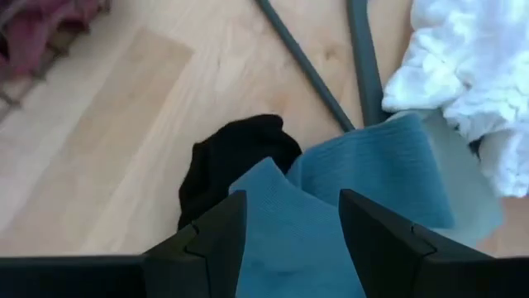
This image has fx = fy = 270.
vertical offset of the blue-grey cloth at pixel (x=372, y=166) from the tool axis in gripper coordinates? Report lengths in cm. You'd move 2.4 cm down.
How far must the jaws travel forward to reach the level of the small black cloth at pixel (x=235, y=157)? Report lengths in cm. Something like 7.5 cm.
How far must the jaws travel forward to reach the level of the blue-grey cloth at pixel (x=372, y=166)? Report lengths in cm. Something like 8.9 cm.
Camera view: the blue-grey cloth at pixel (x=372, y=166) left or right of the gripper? Right, I think.
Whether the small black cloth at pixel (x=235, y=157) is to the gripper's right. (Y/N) N
